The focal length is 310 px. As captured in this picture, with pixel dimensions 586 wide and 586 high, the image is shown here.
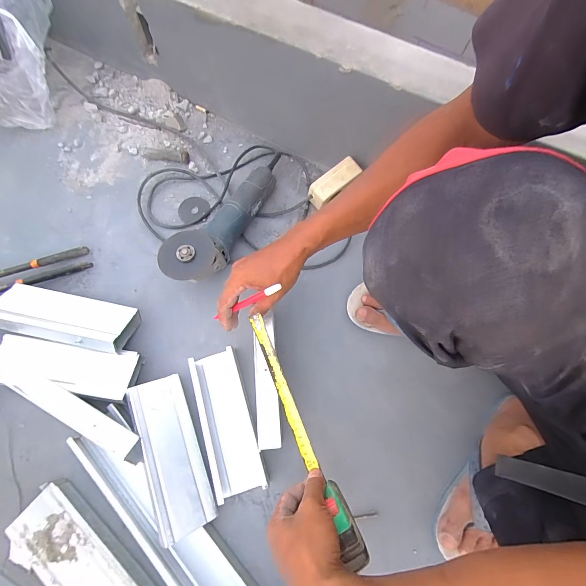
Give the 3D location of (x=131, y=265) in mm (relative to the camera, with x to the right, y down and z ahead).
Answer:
(-312, -52, 599)

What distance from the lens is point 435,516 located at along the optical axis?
47.2 cm

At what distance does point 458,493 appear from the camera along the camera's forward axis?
1.506 feet

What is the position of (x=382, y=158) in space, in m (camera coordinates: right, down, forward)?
(0.109, -0.164, 0.379)

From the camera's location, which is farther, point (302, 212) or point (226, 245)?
point (302, 212)

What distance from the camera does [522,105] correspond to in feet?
0.860

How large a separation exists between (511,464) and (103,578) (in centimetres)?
54.2

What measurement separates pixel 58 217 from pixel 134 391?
1.375 ft

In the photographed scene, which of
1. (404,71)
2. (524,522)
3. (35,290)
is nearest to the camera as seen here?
(524,522)

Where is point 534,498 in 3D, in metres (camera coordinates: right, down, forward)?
(0.268, 0.228, 0.345)

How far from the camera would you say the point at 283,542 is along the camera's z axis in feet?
0.944

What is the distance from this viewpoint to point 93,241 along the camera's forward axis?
610mm

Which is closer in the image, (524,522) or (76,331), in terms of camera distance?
(524,522)

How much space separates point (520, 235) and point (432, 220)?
3.9cm

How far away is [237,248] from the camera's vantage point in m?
0.608

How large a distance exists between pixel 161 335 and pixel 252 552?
36.5 cm

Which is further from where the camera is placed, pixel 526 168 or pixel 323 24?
pixel 323 24

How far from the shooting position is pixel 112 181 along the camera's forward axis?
0.654m

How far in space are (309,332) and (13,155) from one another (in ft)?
2.420

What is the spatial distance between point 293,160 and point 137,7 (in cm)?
40.4

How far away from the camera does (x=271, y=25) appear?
50.4 cm

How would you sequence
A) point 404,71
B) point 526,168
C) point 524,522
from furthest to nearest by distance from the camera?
point 404,71, point 524,522, point 526,168

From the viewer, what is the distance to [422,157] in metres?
0.355
